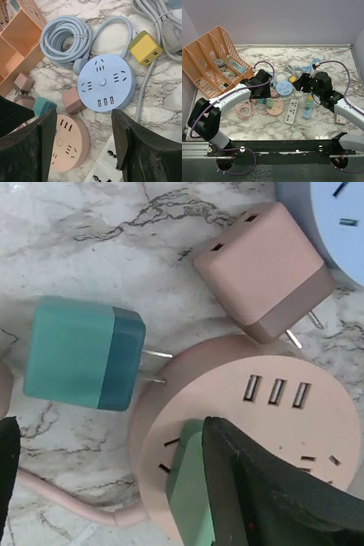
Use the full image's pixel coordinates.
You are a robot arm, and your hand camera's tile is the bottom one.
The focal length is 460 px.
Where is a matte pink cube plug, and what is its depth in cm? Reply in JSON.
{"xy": [263, 269], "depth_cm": 18.3}
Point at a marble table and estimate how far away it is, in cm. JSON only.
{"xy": [104, 206], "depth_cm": 19.1}
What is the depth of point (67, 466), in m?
0.232
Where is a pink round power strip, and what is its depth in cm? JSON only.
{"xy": [294, 427], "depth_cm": 20.8}
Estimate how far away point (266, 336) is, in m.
0.193
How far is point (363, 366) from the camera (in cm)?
23.6
